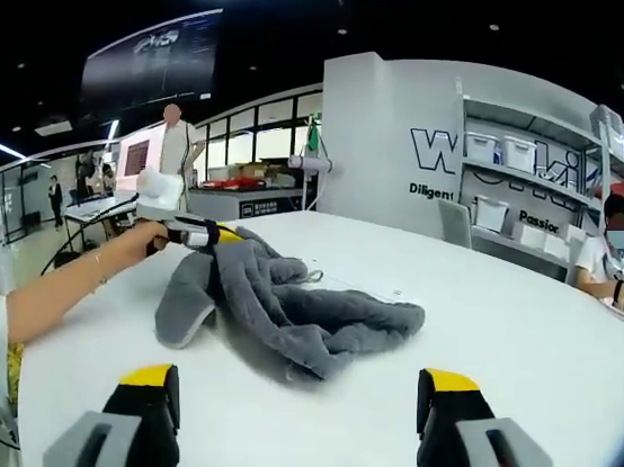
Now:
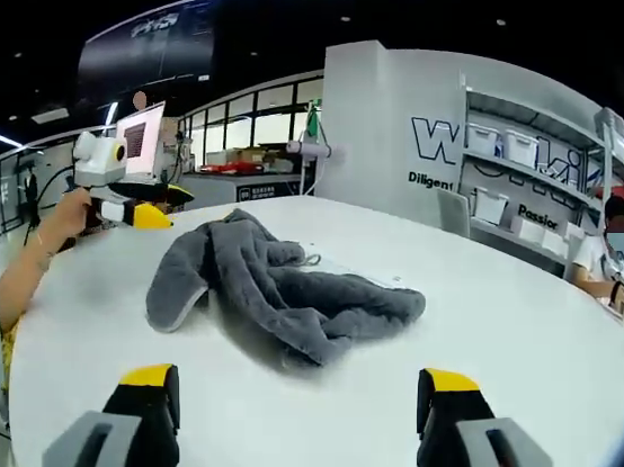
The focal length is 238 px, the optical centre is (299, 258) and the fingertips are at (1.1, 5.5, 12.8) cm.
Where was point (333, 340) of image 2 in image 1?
[335, 355]
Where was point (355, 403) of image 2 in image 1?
[356, 414]
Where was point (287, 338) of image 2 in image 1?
[291, 354]
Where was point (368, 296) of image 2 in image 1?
[369, 312]
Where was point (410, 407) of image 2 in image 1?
[410, 416]
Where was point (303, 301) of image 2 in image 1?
[306, 318]
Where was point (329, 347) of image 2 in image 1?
[331, 361]
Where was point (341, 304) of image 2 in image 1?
[343, 320]
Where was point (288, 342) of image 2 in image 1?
[292, 358]
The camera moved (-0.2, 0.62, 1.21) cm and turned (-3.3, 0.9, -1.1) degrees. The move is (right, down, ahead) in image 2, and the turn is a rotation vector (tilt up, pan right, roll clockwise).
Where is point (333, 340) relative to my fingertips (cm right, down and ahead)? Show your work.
Same point in image 1: (335, 355)
Lens distortion: small
Corrected for the turn = (335, 355) rotated by (3.3, -0.9, 1.1) degrees = (329, 340)
Parallax in x = 329 - 333 = -4 px, too small to triangulate
Depth by eye ~ 22.9 cm
Right of the camera ~ 3.4 cm
Down from the camera ~ 8.3 cm
Offset = (right, down, depth) - fingertips = (3.4, 8.3, 22.9) - (1.1, 5.5, 12.8) = (2.3, 2.8, 10.1) cm
Between the fingers? no
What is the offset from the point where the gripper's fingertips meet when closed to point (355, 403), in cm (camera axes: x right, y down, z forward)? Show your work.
Same point in image 1: (356, 414)
Lens distortion: too large to triangulate
Depth by eye ~ 17.4 cm
Right of the camera ~ 4.8 cm
Down from the camera ~ 12.6 cm
Offset = (right, down, depth) - fingertips = (4.8, 12.6, 17.4) - (1.1, 5.5, 12.8) = (3.7, 7.1, 4.6) cm
Between the fingers? no
